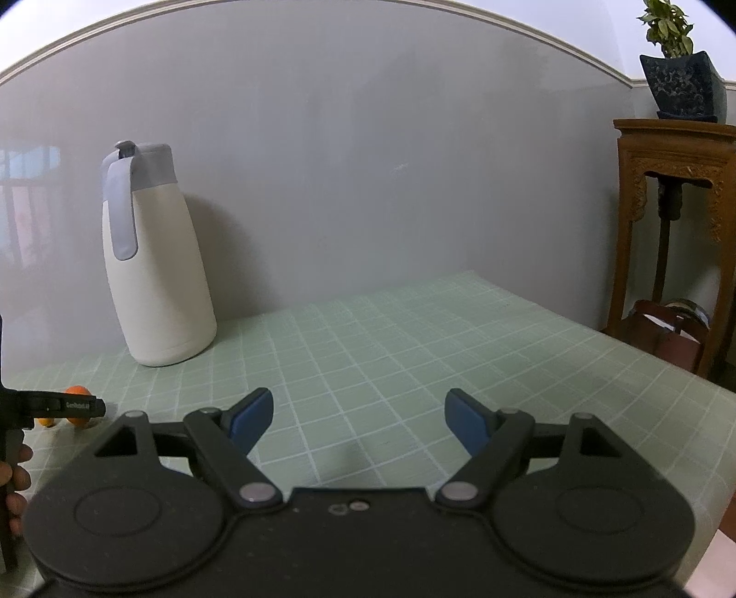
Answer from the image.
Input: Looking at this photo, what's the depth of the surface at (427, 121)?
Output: 500 millimetres
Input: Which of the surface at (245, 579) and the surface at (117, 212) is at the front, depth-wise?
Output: the surface at (245, 579)
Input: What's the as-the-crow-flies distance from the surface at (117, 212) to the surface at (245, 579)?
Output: 338 millimetres
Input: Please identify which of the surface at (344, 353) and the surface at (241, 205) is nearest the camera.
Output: the surface at (344, 353)
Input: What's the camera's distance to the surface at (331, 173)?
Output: 479 millimetres
